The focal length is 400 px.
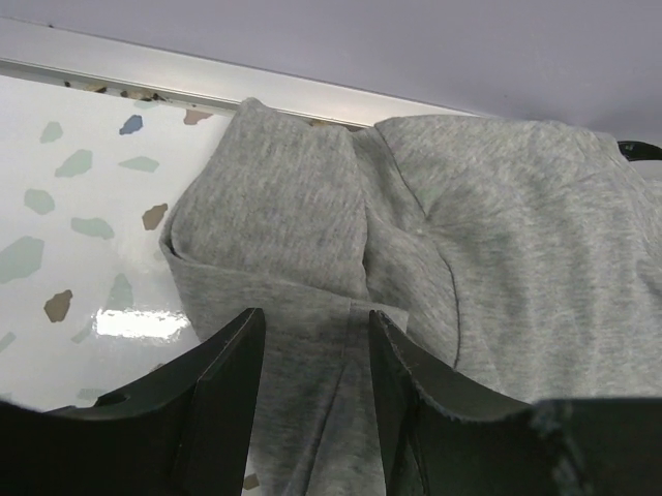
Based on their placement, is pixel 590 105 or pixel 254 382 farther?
pixel 590 105

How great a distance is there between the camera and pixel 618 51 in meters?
0.17

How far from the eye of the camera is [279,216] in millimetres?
166

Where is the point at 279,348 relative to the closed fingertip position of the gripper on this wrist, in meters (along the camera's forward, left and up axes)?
(0.002, 0.013, -0.012)

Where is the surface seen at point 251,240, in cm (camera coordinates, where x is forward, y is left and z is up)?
(16.1, 3.4, 0.4)

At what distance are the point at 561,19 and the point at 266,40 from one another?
0.403 feet

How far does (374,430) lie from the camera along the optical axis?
151mm

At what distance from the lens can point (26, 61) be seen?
174 millimetres

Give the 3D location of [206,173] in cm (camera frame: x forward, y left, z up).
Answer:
(16.5, 5.4, 3.2)

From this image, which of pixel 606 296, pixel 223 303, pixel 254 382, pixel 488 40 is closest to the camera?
pixel 254 382

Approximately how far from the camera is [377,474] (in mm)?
150

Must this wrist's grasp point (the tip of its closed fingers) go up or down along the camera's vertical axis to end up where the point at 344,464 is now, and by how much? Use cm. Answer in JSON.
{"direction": "down", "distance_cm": 5.5}

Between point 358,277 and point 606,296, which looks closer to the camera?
point 358,277

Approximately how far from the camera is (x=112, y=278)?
15.7 cm

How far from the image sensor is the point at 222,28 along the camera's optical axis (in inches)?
6.92

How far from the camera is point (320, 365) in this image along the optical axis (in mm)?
153

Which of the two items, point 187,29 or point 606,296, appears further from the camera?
point 606,296

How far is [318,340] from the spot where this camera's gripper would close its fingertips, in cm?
1.0

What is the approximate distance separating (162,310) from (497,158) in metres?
0.17

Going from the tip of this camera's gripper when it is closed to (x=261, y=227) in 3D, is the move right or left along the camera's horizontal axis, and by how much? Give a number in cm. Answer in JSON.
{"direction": "left", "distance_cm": 2.3}

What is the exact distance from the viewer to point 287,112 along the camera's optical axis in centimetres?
20.0

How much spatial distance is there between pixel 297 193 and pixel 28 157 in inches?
4.22

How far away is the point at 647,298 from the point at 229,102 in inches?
9.35

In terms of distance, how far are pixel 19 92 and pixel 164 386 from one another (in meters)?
0.15

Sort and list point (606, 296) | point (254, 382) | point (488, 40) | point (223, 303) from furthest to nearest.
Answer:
point (606, 296)
point (488, 40)
point (223, 303)
point (254, 382)

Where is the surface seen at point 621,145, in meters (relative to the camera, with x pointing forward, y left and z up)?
(0.224, -0.159, 0.060)

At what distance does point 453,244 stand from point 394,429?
0.11 m
